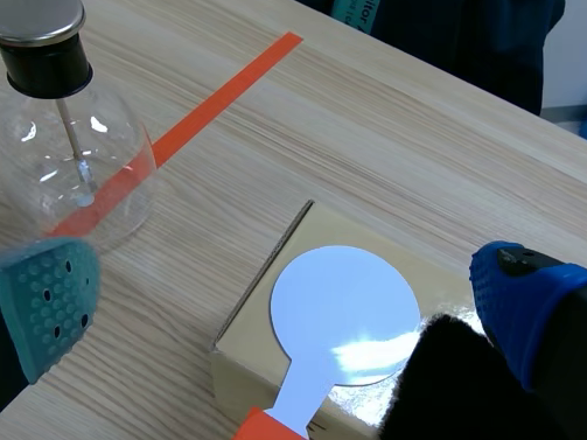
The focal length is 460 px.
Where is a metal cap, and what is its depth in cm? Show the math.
Location: (22, 6)
Endpoints: (1, 55), (79, 0)
Apparent size = √((79 - 1)² + (55 - 0)²) = 95 px
Actual size ≈ 4.5 cm
Distance = focal length × actual size / apparent size = 460 × 4.5 / 95 = 21.8 cm
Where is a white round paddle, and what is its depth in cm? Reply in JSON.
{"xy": [343, 313], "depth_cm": 21.0}
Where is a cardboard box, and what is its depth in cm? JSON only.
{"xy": [232, 389], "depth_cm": 22.1}
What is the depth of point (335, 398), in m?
0.189
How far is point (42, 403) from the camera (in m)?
0.260
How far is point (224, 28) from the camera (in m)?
0.483
